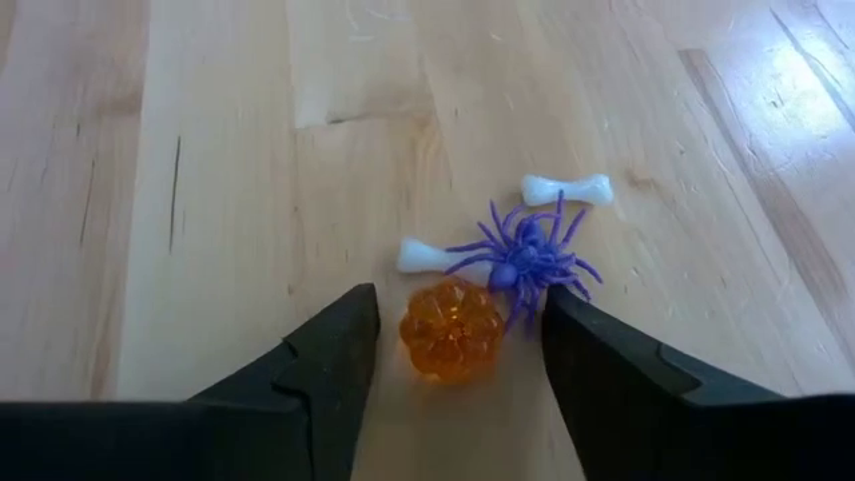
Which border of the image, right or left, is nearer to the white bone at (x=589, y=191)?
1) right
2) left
1)

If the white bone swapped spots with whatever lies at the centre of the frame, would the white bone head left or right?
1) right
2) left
2)

